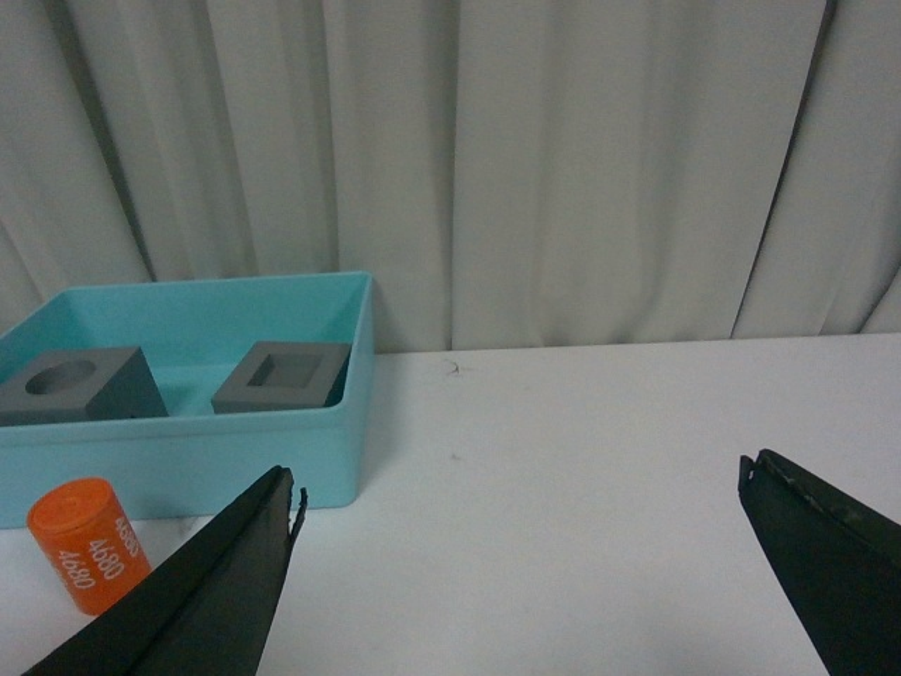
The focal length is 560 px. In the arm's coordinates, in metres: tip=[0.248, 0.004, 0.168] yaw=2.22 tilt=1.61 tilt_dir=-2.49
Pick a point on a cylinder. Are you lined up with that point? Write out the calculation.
Cylinder: at (92, 544)
Going straight down, the gripper lands: below the picture
Offset right in the picture ≈ -0.230 m
Offset up in the picture ≈ 0.160 m
Picture right, in the arm's axes = (cos(yaw), sin(yaw)) = (cos(2.22), sin(2.22)) = (-0.605, 0.797)
Picture up, in the arm's axes = (-sin(yaw), cos(yaw)) = (-0.797, -0.605)
Move = offset right × picture right + offset up × picture up = -0.230 × (-0.605, 0.797) + 0.160 × (-0.797, -0.605) = (0.012, -0.280) m
New position = tip + move = (0.248, 0.004) + (0.012, -0.280) = (0.260, -0.276) m
Length of the move = √(0.012² + (-0.280)²) = 0.280 m
Lined up (within 0.02 m)? 0.280 ≥ 0.02, so no
